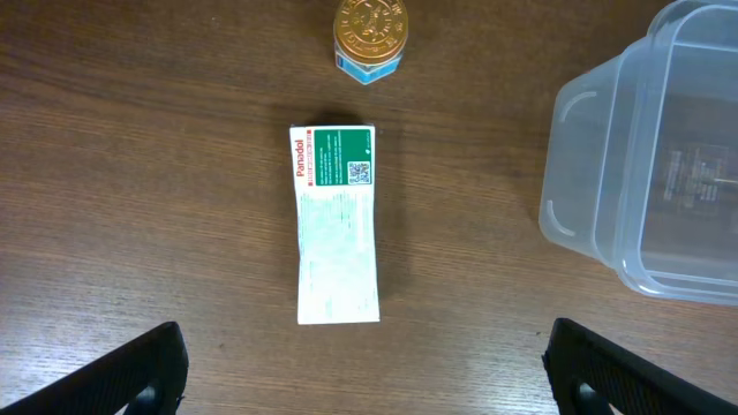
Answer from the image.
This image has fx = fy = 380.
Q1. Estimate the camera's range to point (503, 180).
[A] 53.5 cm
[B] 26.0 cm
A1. B

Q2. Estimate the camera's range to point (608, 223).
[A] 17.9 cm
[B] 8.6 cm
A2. A

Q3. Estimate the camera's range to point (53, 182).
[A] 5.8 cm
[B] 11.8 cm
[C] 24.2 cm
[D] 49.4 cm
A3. C

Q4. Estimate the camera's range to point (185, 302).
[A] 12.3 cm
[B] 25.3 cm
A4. B

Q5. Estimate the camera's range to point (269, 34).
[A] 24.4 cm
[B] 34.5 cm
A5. A

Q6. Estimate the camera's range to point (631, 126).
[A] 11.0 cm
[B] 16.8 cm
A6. B

